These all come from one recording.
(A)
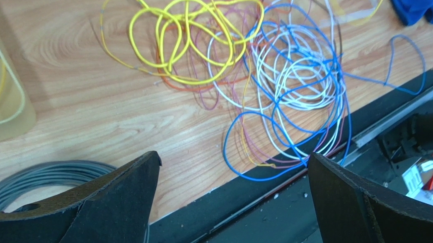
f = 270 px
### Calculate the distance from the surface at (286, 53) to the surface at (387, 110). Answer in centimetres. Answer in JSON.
{"answer_cm": 22.0}

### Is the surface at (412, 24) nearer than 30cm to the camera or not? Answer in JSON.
{"answer": false}

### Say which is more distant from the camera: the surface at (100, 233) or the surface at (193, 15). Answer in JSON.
{"answer": "surface at (193, 15)"}

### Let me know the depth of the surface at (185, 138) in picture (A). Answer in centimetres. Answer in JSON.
{"answer_cm": 26.5}

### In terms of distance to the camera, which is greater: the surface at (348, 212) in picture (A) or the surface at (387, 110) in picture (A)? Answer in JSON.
{"answer": "surface at (387, 110) in picture (A)"}

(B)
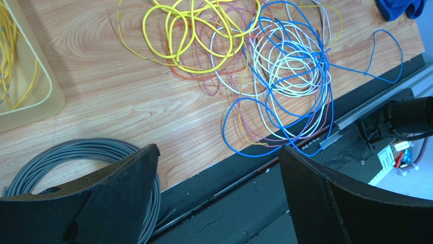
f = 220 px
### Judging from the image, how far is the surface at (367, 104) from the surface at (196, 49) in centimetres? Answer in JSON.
{"answer_cm": 34.1}

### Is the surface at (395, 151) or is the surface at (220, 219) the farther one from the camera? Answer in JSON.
{"answer": "surface at (395, 151)"}

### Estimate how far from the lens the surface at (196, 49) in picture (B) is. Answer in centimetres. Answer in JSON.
{"answer_cm": 25.7}

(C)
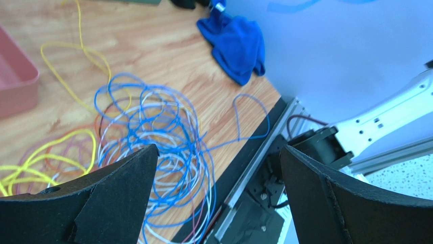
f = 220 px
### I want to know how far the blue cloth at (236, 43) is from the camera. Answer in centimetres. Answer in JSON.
{"answer_cm": 54.0}

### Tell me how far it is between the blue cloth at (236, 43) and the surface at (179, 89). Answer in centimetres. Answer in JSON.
{"answer_cm": 21.7}

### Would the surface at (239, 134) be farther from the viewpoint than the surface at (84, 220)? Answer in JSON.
{"answer": true}

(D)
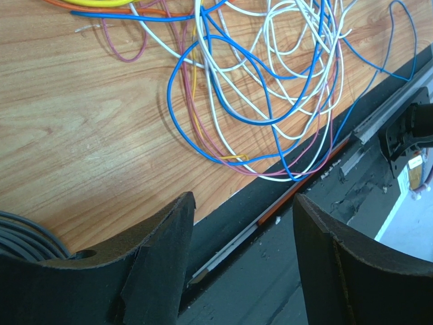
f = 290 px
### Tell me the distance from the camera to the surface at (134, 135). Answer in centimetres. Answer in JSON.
{"answer_cm": 15.8}

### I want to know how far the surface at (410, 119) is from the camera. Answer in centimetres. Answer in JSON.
{"answer_cm": 37.3}

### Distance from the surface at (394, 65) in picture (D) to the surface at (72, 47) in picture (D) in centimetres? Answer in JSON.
{"answer_cm": 40.6}

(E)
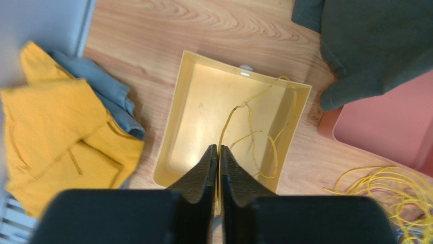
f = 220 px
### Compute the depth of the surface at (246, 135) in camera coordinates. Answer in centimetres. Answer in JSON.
{"answer_cm": 36.9}

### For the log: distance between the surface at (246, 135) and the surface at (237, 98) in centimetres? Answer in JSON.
{"answer_cm": 6.2}

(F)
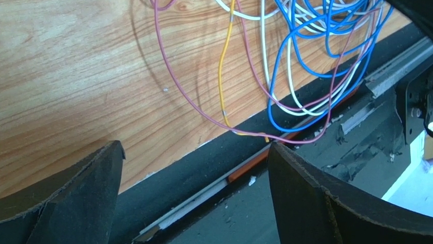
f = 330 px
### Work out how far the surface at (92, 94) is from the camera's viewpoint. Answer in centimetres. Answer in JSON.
{"answer_cm": 14.0}

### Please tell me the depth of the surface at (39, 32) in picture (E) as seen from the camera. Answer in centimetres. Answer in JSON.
{"answer_cm": 35.4}

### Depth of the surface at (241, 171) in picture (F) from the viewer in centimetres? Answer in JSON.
{"answer_cm": 21.9}

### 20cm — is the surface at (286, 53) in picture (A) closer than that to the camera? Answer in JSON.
{"answer": false}

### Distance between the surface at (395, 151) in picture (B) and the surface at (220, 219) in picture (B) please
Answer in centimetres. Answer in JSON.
{"answer_cm": 38.6}

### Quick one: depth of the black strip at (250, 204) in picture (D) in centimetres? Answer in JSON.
{"answer_cm": 21.7}

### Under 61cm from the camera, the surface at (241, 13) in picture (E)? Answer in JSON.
{"answer": true}

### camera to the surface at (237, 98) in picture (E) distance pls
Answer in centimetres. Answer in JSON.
{"answer_cm": 36.5}

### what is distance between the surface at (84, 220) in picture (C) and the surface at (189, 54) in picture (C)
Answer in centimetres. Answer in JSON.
{"answer_cm": 45.1}

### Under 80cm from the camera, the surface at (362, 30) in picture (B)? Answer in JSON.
{"answer": true}

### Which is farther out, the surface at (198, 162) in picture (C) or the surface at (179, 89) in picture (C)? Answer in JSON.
{"answer": "surface at (179, 89) in picture (C)"}

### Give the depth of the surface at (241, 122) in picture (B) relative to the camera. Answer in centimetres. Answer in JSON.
{"answer_cm": 27.9}

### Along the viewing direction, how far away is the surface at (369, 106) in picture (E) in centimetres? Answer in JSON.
{"answer_cm": 35.3}

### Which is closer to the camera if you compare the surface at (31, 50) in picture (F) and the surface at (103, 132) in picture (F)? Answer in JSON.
{"answer": "surface at (31, 50) in picture (F)"}

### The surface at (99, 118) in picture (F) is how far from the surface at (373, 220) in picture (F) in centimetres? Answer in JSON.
{"answer_cm": 11.3}

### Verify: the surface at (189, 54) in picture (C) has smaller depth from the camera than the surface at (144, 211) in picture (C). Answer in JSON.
{"answer": false}

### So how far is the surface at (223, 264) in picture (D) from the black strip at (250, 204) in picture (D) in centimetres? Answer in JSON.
{"answer_cm": 4.7}

